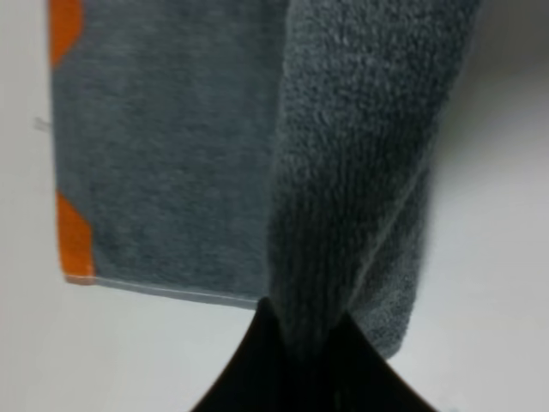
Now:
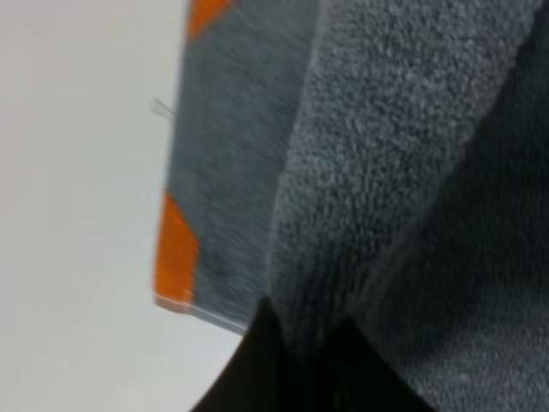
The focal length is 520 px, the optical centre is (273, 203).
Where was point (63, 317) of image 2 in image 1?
out of view
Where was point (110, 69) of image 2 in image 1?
out of view
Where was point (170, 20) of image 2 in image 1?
[38, 50]
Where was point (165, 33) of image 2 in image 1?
[37, 62]
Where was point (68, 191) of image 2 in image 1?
out of view
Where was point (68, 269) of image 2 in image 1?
out of view
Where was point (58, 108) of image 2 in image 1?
out of view
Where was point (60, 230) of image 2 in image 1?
out of view
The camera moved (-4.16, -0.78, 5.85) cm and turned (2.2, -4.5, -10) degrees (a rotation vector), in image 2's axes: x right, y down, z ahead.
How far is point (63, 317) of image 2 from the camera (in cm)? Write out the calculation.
Same point in image 1: out of view, so can't triangulate
Estimated depth: about 26.1 cm
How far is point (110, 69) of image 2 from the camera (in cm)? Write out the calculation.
Same point in image 1: out of view, so can't triangulate
Estimated depth: about 24.2 cm
